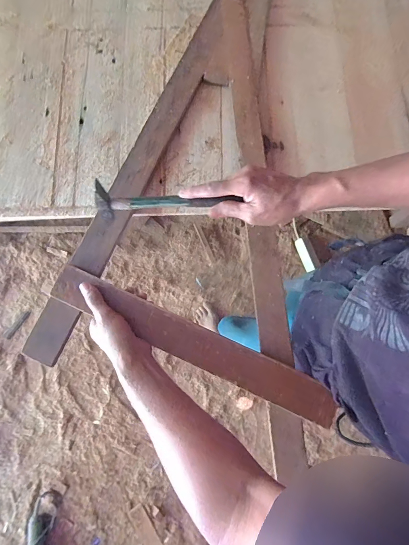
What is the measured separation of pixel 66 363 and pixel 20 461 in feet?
1.14

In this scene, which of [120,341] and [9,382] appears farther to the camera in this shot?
[9,382]

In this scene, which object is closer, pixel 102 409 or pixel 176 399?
pixel 176 399

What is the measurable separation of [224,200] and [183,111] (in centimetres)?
24.4

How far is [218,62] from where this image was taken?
0.57 meters

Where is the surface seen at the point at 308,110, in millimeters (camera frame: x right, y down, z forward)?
(201, -314, 584)

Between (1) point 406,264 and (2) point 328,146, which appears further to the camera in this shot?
(2) point 328,146

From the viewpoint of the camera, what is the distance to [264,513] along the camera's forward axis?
0.29 metres

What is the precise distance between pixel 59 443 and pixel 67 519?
23.2 cm

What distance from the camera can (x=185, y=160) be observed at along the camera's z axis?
566 millimetres

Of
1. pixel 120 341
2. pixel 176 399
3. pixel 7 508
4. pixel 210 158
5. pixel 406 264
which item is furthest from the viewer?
pixel 7 508

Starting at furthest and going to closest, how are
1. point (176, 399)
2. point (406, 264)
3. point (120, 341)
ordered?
1. point (120, 341)
2. point (176, 399)
3. point (406, 264)

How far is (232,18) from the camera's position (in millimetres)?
586

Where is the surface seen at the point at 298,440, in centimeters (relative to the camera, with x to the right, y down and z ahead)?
(13.6, 24.1, 47.4)

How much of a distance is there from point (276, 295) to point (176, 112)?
1.238ft

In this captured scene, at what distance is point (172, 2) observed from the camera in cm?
61.1

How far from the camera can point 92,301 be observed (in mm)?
480

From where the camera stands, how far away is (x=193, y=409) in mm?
405

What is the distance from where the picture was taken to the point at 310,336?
45.5cm

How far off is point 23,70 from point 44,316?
47.3 cm

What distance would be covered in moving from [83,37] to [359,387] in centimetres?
76.2

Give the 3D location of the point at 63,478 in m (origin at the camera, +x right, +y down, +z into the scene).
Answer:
(-0.490, 0.713, 1.159)

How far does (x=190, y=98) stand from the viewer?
1.866 feet
